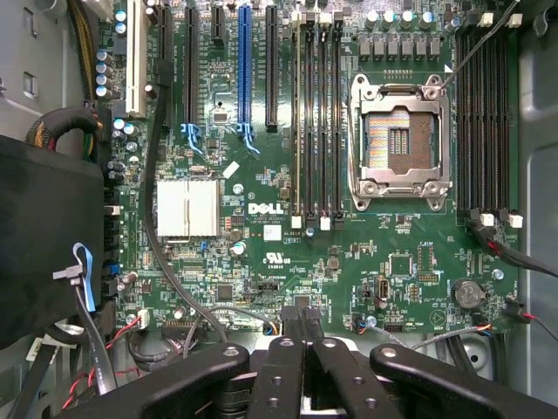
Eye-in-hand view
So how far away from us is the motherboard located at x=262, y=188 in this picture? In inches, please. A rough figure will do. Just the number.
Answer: 10
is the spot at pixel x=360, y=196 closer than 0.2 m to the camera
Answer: Nope.
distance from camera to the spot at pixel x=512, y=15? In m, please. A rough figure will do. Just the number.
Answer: 0.24
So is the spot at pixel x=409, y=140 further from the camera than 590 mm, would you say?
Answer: Nope.
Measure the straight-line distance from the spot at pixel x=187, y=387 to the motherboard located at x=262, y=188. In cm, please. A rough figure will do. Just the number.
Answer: 19
